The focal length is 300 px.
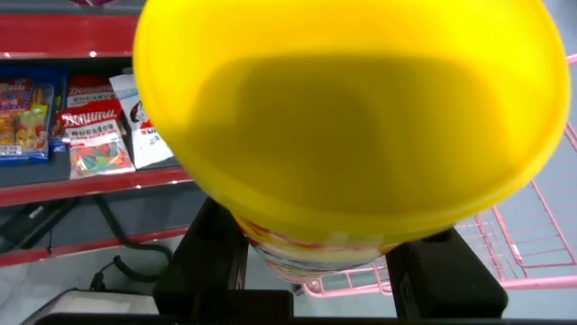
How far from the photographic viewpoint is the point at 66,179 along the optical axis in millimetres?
637

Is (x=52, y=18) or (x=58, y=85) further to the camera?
(x=58, y=85)

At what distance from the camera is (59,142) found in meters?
0.658

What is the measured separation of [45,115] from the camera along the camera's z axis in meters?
0.650

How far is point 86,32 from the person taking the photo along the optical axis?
1.002ft

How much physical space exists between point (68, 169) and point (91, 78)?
0.237 m

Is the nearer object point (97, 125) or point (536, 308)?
point (97, 125)

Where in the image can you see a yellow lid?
(351, 107)

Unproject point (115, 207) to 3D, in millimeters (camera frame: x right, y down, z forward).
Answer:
(-585, 146, 1009)

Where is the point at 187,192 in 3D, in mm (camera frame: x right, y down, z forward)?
(-359, 102, 1061)

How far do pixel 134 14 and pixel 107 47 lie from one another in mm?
47

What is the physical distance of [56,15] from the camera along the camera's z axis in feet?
0.962

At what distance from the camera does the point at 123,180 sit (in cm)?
66.7

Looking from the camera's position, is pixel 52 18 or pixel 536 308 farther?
pixel 536 308

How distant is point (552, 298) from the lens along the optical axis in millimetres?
1227

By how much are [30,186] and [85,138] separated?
145 mm

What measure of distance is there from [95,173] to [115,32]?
43.9 cm

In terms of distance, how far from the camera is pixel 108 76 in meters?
0.733
